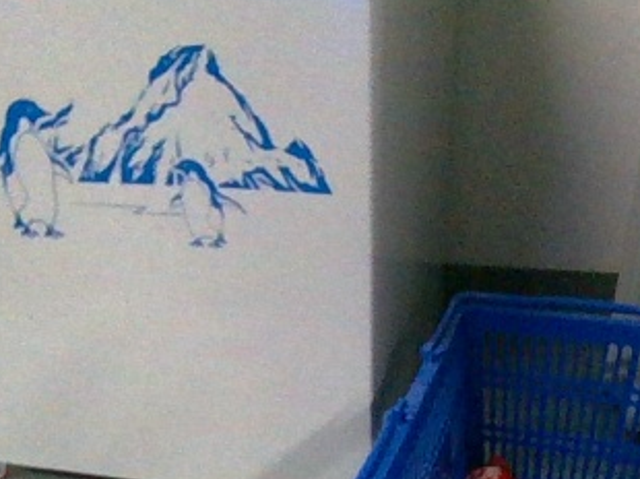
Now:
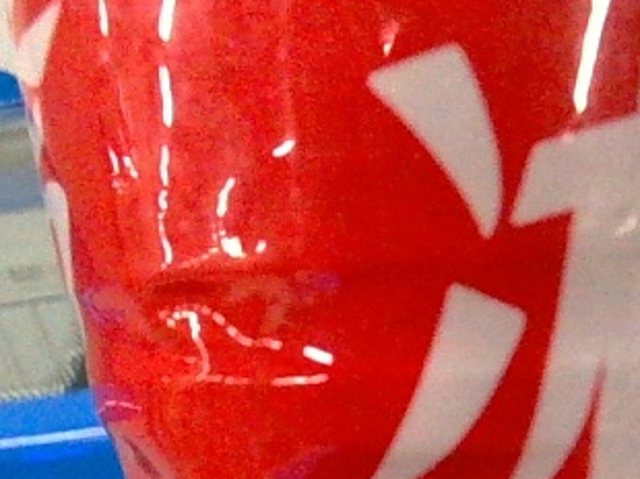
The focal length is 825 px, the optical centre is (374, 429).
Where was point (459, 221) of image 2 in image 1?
out of view
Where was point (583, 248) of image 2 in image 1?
out of view
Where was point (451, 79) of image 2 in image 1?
out of view
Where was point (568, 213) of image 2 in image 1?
out of view
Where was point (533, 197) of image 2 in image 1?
out of view
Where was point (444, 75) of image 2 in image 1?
out of view
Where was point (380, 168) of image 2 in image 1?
out of view
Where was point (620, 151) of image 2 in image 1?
out of view
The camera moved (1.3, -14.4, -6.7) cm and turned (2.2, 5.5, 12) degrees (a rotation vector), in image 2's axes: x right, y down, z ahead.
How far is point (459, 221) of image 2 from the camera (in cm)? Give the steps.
Match in image 1: out of view, so can't triangulate
Estimated depth ≈ 5.6 cm
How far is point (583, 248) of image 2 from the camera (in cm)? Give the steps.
Match in image 1: out of view, so can't triangulate
Estimated depth ≈ 5.7 cm
